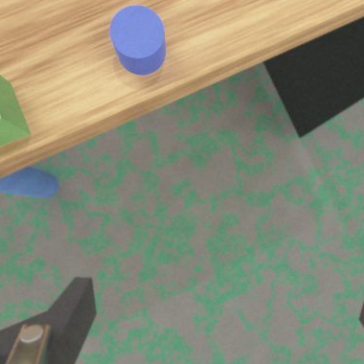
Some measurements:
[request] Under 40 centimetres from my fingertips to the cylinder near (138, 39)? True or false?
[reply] true
